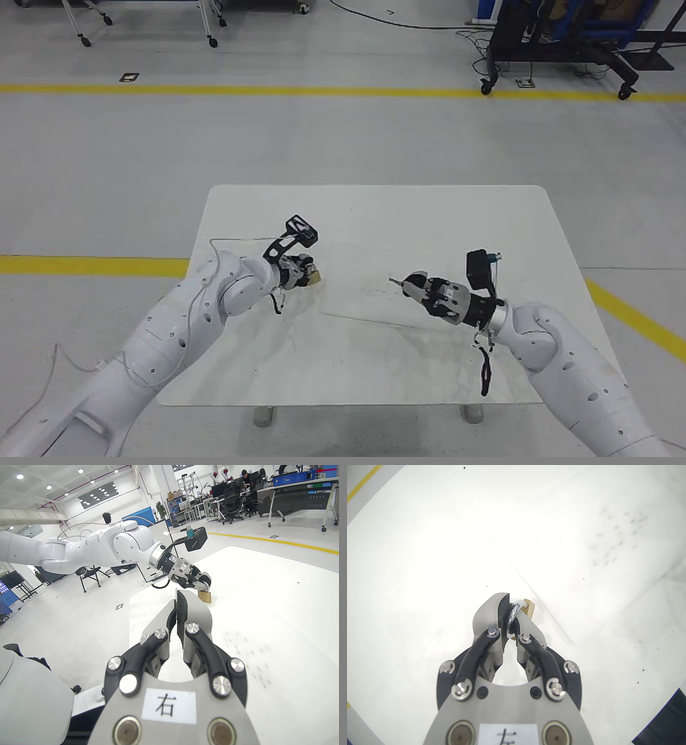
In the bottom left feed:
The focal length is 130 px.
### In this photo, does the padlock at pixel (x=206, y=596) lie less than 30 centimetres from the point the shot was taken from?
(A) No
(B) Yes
A

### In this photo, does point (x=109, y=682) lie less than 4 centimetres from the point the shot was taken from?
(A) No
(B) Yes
A

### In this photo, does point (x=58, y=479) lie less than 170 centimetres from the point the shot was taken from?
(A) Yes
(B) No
B

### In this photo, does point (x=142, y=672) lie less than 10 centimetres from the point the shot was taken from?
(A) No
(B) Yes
B

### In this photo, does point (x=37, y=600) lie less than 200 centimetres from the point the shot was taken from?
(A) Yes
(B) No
B

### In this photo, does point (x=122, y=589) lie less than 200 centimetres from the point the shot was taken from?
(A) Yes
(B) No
B

